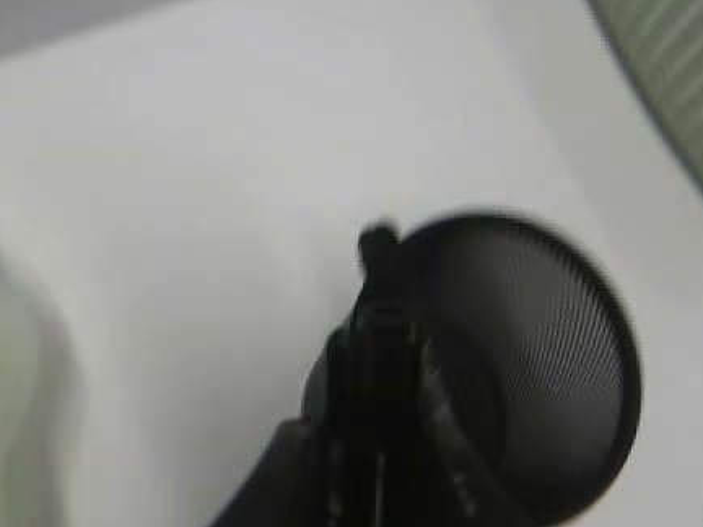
Work out how far the surface at (x=497, y=108) is from the surface at (x=144, y=244). Answer in mm. Answer in JSON.
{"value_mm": 166}
quick q: the surface at (x=497, y=108) under 200 millimeters from the cam? Answer in JSON.
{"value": false}
Which of the surface at (x=469, y=47) and the surface at (x=144, y=244) is at the greater distance from the camera? Answer in JSON.
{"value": "surface at (x=469, y=47)"}
